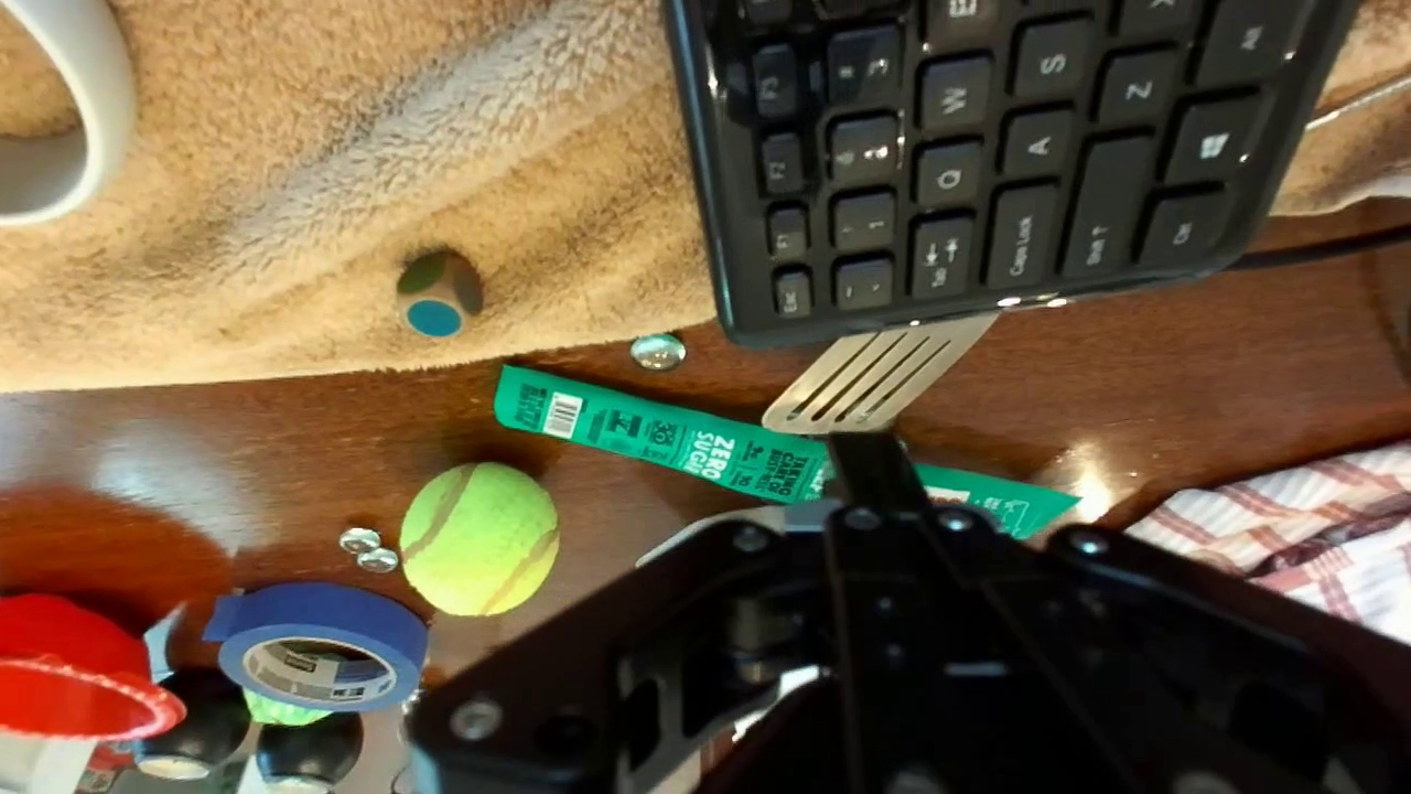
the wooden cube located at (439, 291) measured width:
2.5 cm.
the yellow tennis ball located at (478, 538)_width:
6.1 cm.
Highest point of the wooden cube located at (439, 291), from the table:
2.6 cm.
